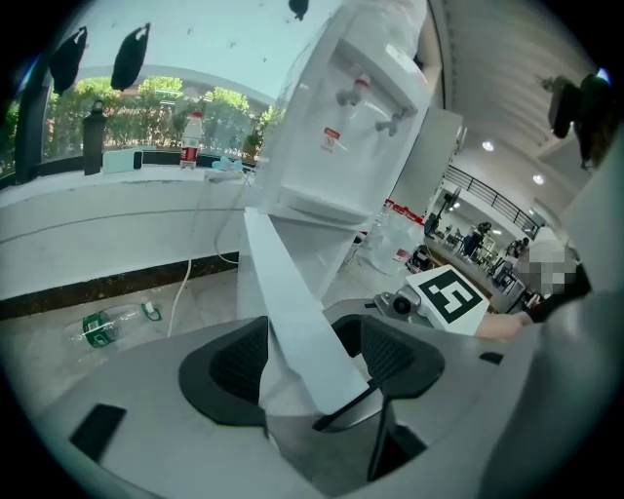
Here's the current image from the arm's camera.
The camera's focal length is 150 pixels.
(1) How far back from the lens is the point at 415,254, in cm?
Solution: 160.4
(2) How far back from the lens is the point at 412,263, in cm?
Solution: 146.6
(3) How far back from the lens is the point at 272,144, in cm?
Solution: 20.8
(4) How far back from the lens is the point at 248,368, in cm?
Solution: 6.1
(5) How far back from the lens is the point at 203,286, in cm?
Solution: 48.9
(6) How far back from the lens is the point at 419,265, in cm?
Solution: 144.7
